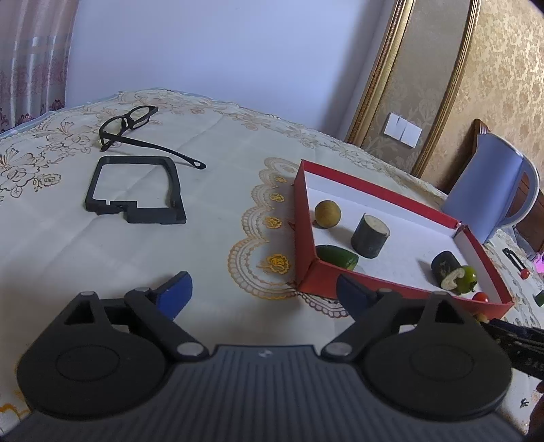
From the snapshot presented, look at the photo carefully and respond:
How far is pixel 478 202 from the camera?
0.38m

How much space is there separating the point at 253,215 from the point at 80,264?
15.9 centimetres

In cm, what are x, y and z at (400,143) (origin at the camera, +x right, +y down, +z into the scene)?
(53.0, -27.6, 86.2)

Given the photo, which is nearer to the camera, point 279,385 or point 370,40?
point 279,385

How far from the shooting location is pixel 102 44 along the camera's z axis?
669 millimetres

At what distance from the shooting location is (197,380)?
0.05 meters

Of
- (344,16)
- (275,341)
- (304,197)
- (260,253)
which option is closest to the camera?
(275,341)

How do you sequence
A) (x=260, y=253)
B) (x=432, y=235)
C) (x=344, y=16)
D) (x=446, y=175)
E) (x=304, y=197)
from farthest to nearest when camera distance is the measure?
(x=446, y=175) > (x=344, y=16) > (x=432, y=235) > (x=304, y=197) > (x=260, y=253)

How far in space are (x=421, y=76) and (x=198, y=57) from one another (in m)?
0.82

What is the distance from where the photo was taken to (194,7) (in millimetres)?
650

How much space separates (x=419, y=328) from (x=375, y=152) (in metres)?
0.94

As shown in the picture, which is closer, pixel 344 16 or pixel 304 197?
pixel 304 197

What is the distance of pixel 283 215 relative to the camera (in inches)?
10.12

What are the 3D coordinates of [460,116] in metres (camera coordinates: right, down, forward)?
(0.882, -0.438, 0.823)

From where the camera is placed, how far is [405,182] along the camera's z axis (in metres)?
0.54

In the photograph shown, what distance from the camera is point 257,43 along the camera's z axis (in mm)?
740

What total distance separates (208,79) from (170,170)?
0.71 metres

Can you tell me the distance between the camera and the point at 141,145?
26.2cm

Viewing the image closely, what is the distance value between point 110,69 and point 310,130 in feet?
2.65

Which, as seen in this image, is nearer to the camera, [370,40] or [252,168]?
[252,168]

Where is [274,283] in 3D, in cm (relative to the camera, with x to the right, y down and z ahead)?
(0.7, 5.0, 17.8)

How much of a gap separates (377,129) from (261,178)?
72.4 centimetres

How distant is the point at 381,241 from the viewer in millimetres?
221
